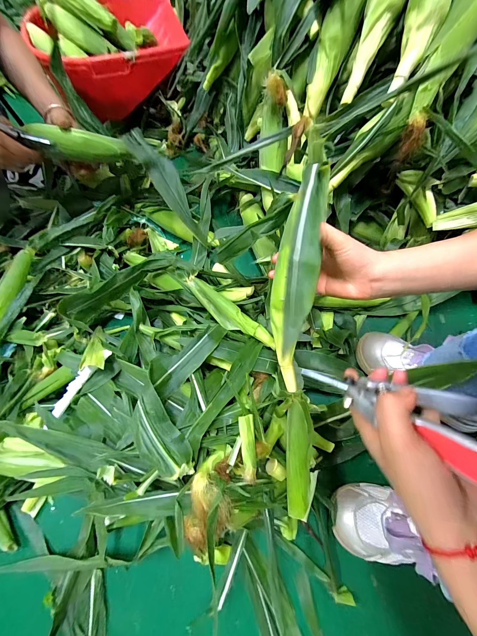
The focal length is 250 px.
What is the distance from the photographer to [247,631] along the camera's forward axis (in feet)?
1.174

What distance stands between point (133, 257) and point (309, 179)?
441mm

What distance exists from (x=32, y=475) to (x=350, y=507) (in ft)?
1.500

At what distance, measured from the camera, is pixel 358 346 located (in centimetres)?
47.5

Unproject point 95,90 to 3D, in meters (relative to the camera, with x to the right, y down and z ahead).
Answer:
(-0.403, -0.644, 0.703)

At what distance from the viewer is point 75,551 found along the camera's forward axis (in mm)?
397

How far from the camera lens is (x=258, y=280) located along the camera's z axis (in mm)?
532

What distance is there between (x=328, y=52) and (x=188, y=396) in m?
0.639

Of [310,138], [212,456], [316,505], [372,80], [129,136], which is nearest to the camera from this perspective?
[310,138]

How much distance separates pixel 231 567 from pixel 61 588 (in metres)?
0.247

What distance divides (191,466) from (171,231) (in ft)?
1.791

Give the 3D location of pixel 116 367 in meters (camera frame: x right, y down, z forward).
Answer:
(-0.218, 0.088, 0.452)

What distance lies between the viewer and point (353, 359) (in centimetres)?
47.7

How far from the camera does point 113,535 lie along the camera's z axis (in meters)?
0.394

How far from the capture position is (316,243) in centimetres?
26.3

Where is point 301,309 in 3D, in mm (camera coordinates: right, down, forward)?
(67, -10, 263)

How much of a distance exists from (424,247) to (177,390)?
0.393m

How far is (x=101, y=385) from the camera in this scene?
439 mm

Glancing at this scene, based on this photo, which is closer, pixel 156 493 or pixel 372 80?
pixel 156 493

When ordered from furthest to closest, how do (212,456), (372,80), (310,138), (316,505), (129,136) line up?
1. (129,136)
2. (372,80)
3. (316,505)
4. (212,456)
5. (310,138)

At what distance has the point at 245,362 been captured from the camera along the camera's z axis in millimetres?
431

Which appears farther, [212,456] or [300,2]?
[300,2]
